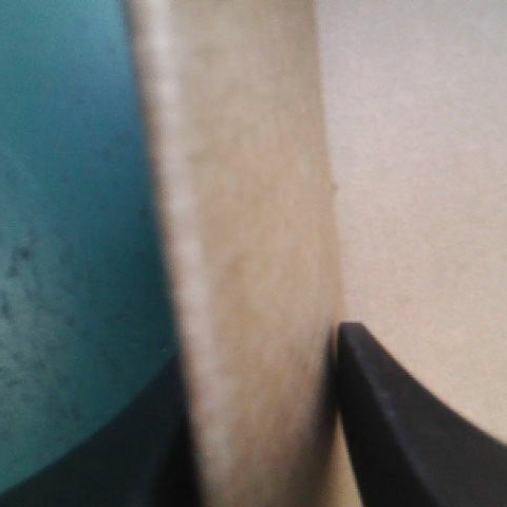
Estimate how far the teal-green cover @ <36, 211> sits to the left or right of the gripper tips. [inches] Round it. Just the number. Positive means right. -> -3
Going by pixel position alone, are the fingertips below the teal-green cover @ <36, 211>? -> yes
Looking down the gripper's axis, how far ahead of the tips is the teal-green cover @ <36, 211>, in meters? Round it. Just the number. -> 0.07
